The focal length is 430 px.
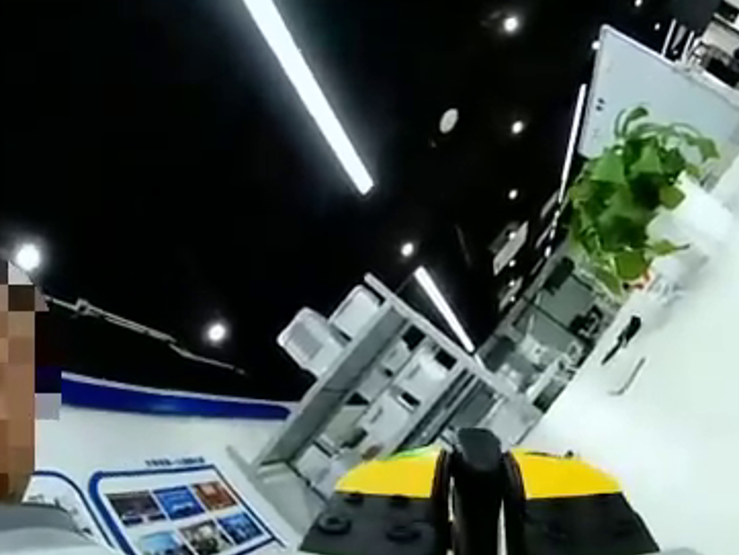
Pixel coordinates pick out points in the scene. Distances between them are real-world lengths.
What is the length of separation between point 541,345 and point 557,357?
0.883 feet

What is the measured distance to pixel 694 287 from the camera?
0.569 m

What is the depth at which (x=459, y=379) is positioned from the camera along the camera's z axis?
257.7cm

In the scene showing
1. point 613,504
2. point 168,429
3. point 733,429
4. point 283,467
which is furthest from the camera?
point 283,467

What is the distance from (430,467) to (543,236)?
227.53 inches

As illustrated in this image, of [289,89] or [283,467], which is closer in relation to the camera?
[289,89]

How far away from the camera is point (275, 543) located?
1.970m

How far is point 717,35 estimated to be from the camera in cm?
304.6

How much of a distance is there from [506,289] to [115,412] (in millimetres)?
4937

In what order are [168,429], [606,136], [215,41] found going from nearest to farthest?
[606,136], [215,41], [168,429]

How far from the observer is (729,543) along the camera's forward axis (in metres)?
0.128

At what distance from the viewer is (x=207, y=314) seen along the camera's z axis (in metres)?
3.288

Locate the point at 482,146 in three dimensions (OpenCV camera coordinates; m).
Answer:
(1.135, -1.362, 4.213)

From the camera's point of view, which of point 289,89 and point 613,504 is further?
point 289,89

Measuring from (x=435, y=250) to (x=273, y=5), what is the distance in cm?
363.6

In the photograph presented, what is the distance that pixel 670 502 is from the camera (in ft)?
0.722

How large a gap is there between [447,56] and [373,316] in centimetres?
213.3

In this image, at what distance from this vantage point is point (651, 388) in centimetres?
46.9

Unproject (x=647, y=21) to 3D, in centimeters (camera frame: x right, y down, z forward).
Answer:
(352.4, -348.0, 411.8)

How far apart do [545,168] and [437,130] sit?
2.231 m

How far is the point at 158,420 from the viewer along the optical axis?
7.504 feet

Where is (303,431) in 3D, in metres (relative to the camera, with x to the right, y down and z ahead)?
(-0.489, 1.053, 2.853)

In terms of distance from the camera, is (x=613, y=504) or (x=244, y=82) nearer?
(x=613, y=504)
